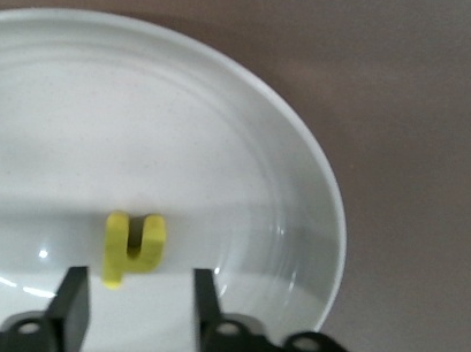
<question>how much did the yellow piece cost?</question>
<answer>can't tell from the photo</answer>
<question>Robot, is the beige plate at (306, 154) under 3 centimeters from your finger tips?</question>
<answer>no</answer>
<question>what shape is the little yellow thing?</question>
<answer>it's shaped roughly like a letter y, with two prongs and a short stem.</answer>
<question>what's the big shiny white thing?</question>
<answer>a plate or shallow bowl</answer>
